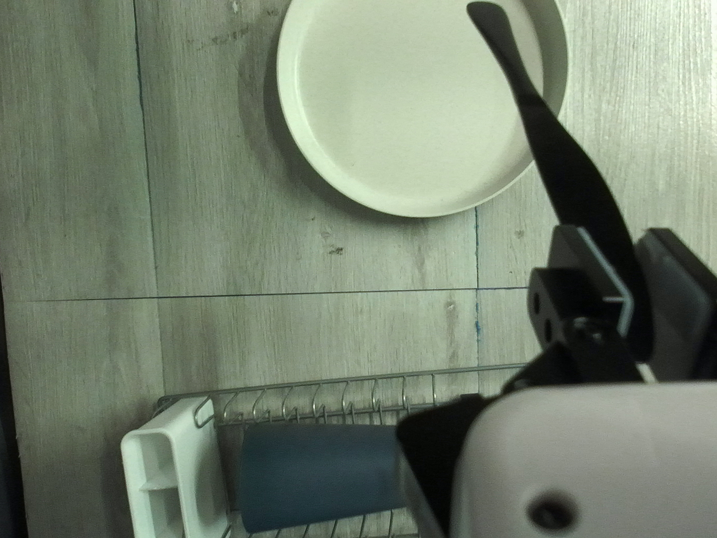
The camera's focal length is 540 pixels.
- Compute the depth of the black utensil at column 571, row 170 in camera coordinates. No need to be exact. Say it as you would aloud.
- Sixteen centimetres.
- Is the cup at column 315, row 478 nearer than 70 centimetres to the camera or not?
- Yes.
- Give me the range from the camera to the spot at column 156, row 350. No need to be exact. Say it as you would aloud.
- Fifty-four centimetres.
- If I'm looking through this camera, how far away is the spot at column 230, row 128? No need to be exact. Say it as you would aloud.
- Fifty-one centimetres.
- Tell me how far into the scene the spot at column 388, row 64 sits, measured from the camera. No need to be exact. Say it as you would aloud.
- Forty-eight centimetres.
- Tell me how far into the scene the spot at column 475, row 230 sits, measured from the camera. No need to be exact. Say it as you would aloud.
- Forty-nine centimetres.
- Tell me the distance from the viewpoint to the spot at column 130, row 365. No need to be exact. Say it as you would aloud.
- Fifty-four centimetres.
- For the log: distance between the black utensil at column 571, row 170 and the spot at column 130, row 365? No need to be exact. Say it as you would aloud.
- Forty-nine centimetres.
